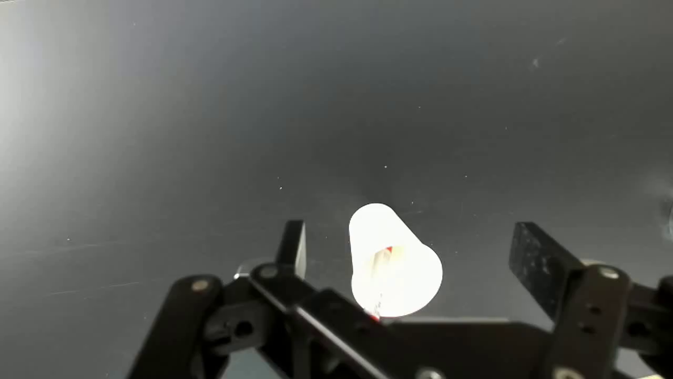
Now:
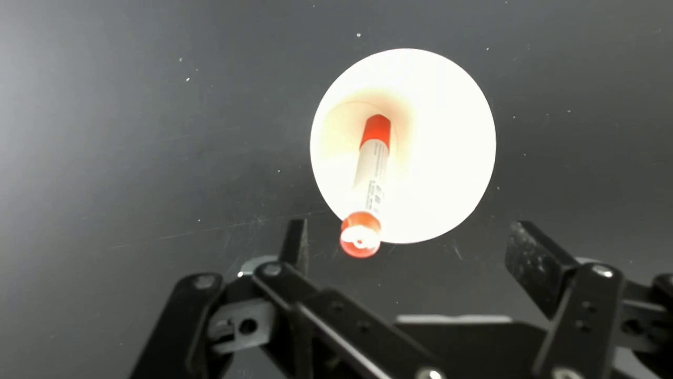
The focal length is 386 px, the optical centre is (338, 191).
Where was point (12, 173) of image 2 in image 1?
[180, 232]
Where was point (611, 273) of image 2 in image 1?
on the gripper
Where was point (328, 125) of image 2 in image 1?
[361, 262]
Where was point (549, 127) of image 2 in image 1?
[496, 221]
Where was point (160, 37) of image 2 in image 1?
[267, 165]
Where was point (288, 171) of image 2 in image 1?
[331, 237]
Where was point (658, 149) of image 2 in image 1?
[565, 236]
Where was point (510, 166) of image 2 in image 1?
[466, 241]
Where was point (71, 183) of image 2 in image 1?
[210, 238]
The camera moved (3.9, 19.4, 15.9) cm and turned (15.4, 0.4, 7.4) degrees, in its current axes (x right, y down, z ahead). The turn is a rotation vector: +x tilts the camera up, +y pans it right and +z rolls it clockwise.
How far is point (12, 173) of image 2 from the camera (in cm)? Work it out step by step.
Match in image 1: (180, 232)
Lens distortion: small
Without the rotation = (180, 232) rotated by (-15.4, -0.4, -7.4) degrees = (179, 365)
Parallax in y = 365 - 173 = 192 px
Pixels from centre = 365 - 191 = 174 px
Depth = (focal length · move down - pixels from centre · move ahead) / parallax = (386 · 19.4 - 174 · 15.9) / 192 = (7488.4 - 2766.6) / 192 = 4721.8 / 192 = 24.6 cm
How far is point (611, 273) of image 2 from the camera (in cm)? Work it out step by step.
Match in image 1: it moves with the camera, so can't triangulate
Depth by eye ≈ 11.4 cm
